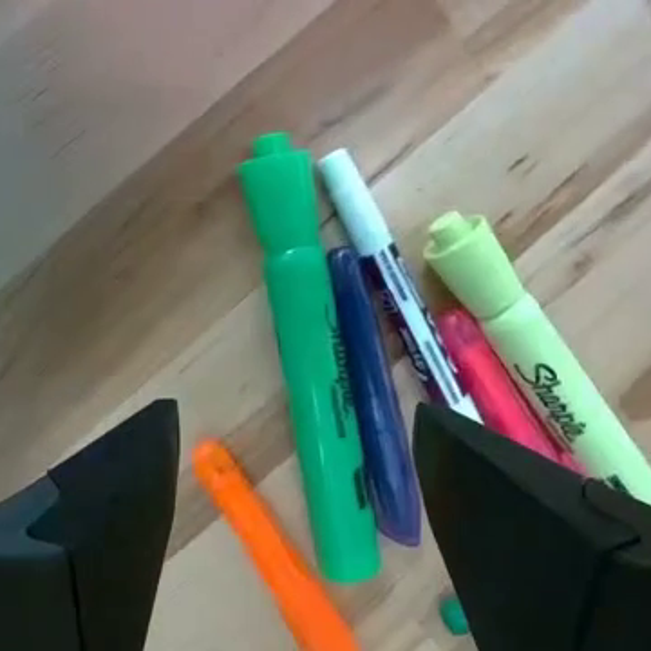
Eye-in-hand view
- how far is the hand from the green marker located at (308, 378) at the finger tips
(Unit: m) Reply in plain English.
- The separation between the fingertips and the green marker located at (308, 378) measures 0.043 metres.
